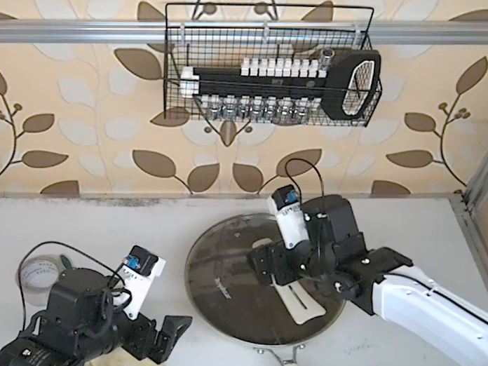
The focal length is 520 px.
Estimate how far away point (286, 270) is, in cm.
79.9
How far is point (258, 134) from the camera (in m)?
1.132
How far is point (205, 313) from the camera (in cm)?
92.3
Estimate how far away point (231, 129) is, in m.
1.124
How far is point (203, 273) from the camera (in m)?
1.139
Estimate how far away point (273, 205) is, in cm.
80.3
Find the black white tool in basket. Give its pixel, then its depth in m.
(263, 86), 0.847 m
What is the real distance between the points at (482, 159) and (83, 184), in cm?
92.6
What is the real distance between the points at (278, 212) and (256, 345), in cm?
24.3
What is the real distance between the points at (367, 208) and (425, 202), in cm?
13.5
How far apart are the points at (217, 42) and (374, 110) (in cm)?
30.4
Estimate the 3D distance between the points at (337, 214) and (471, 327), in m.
0.218
